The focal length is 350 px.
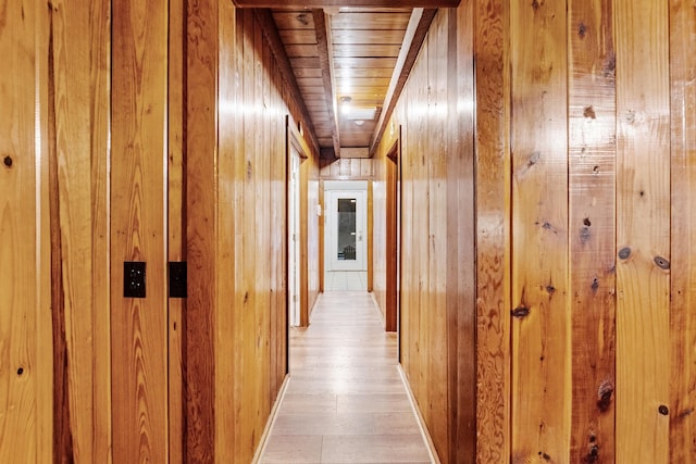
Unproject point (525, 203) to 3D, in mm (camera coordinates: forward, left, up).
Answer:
(1100, -554, 88)

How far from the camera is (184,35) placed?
45.4 inches

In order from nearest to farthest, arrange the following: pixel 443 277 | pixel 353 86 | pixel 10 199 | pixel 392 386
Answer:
pixel 10 199 < pixel 443 277 < pixel 392 386 < pixel 353 86

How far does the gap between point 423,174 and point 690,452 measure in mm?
1657

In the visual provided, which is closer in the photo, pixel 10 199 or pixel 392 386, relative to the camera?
pixel 10 199

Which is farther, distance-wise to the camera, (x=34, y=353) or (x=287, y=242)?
(x=287, y=242)

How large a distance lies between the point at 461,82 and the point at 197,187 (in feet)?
3.23

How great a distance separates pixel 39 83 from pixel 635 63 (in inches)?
64.0

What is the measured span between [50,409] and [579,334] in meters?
1.48

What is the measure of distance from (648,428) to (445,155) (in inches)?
47.4

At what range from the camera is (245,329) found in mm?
1677

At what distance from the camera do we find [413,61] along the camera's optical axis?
7.93ft

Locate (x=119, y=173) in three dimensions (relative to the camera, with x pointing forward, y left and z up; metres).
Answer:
(1.13, 0.73, 0.19)

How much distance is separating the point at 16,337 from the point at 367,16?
214 cm

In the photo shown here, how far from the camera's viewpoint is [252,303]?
181 centimetres

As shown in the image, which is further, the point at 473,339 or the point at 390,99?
the point at 390,99

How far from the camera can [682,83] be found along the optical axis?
1.04 meters

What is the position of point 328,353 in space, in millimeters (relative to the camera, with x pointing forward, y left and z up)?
(3322, 179, -1146)

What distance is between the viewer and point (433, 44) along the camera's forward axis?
6.33ft

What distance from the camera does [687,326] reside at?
3.41ft

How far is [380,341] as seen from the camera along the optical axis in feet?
12.0

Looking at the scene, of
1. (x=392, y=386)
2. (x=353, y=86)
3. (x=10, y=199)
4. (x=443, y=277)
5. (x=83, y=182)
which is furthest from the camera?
(x=353, y=86)

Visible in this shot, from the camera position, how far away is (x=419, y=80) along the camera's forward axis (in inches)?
91.0
